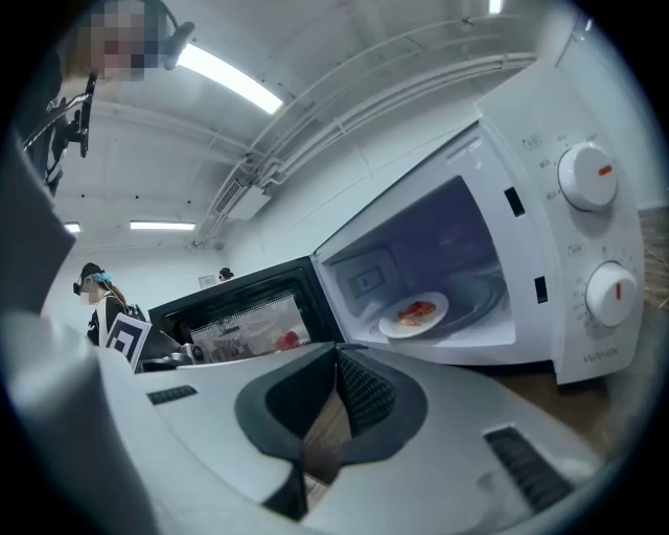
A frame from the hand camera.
[INFO] depth of the spot at 467,326: 16.4 centimetres
[INFO] the plate located at 415,312 or the spot at 455,224 in front: the plate located at 415,312
[INFO] more remote of the spot at 211,240 and the spot at 388,315: the spot at 211,240
[INFO] the spot at 367,160 distance to camera: 208.5 centimetres
[INFO] measured depth of the spot at 292,132: 200.4 centimetres
